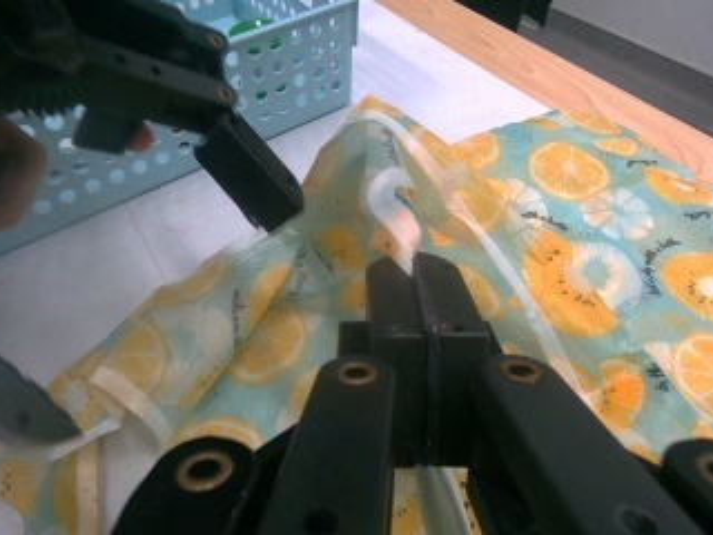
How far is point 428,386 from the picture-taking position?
0.262ft

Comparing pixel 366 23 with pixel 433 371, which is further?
pixel 366 23

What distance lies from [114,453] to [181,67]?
16.7 centimetres

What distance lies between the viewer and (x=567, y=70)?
0.435 metres

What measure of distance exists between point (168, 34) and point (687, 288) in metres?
0.273

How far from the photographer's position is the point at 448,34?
47.9cm

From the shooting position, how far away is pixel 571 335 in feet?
0.737

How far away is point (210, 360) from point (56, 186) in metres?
0.152

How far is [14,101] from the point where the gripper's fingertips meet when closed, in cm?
11.8

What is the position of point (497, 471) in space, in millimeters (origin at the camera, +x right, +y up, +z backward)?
(20, -29, -69)

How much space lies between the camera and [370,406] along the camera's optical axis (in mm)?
64

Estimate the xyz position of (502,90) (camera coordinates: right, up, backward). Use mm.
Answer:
(117, 142, -385)

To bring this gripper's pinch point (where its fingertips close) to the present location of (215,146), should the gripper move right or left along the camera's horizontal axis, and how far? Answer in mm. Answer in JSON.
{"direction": "left", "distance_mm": 59}

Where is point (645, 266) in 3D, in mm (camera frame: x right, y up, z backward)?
(161, 1, -267)

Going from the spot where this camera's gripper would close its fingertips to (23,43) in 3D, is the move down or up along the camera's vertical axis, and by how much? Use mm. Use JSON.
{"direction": "up", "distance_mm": 64}

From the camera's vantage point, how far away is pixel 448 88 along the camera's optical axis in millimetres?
388

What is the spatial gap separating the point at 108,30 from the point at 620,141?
1.052ft

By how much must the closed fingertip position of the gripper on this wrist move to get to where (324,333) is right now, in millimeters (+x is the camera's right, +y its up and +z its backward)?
(-27, -27, -135)

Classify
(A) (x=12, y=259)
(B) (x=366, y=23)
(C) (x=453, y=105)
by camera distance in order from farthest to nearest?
(B) (x=366, y=23) > (C) (x=453, y=105) > (A) (x=12, y=259)

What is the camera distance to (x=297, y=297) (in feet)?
0.825

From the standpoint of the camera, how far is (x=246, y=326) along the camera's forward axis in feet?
0.757

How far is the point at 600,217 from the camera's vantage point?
0.290 m

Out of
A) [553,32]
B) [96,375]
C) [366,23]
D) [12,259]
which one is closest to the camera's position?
[96,375]

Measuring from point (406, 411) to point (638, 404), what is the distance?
0.600 ft

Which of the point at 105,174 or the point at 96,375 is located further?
the point at 105,174

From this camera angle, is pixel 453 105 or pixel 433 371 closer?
pixel 433 371

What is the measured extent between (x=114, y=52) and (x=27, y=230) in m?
0.200
